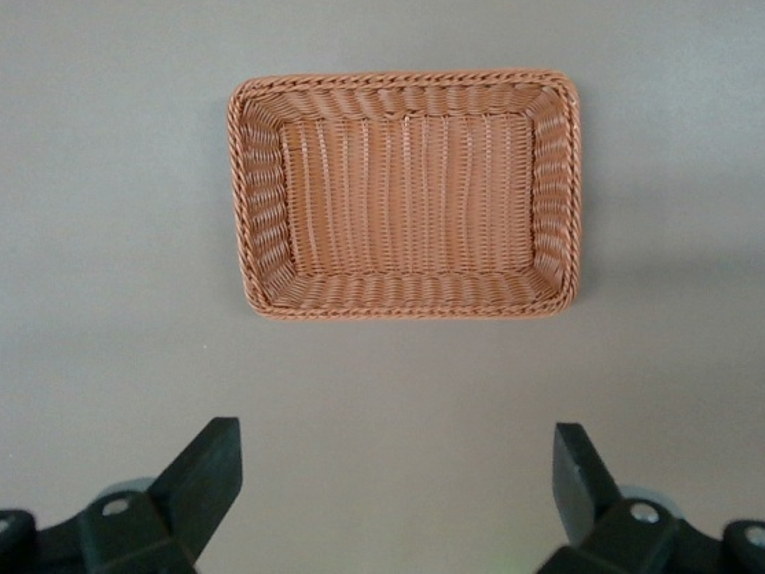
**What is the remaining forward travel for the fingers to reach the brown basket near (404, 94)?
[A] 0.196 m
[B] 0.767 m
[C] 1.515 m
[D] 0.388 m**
D

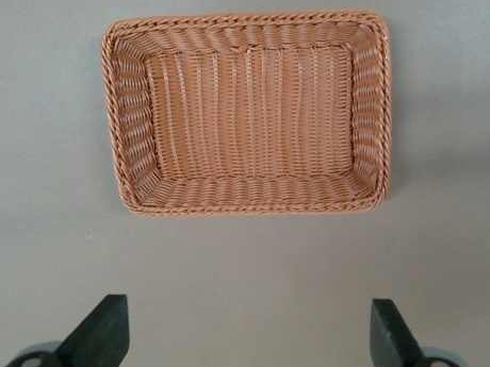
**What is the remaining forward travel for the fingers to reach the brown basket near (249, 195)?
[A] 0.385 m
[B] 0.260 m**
A

